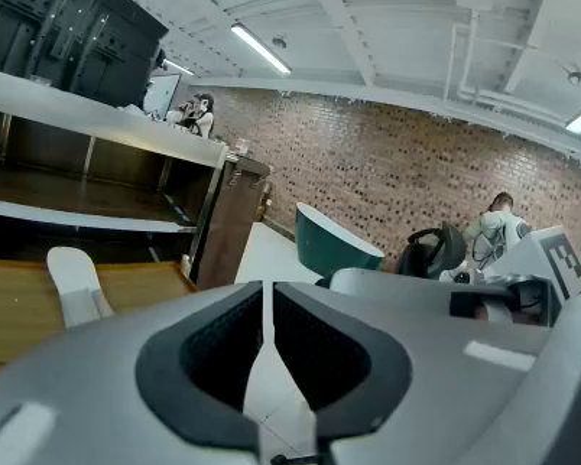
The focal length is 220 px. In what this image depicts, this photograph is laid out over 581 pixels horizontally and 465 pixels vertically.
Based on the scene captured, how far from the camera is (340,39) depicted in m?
2.080

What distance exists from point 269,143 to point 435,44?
2980 millimetres

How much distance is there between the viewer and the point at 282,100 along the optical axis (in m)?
3.581

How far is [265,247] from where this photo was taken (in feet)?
9.584

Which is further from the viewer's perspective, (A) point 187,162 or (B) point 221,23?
(B) point 221,23

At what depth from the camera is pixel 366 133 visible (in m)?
2.903

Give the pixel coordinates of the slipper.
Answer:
(78,283)

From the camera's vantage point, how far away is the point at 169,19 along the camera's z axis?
7.257 feet

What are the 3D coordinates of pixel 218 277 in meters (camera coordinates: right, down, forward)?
(-0.320, 0.215, 0.979)

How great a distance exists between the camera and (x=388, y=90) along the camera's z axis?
264.4 cm

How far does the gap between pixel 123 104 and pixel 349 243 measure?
2499 mm

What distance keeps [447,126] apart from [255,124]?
3316 millimetres

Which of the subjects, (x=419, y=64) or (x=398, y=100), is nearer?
(x=419, y=64)

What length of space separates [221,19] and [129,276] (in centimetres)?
359.9

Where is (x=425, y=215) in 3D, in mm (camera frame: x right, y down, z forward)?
(1753, -152, 2640)

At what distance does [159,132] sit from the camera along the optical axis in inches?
18.71

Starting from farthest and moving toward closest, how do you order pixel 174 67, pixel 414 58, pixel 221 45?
pixel 174 67 > pixel 221 45 > pixel 414 58

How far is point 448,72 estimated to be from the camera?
1.554m
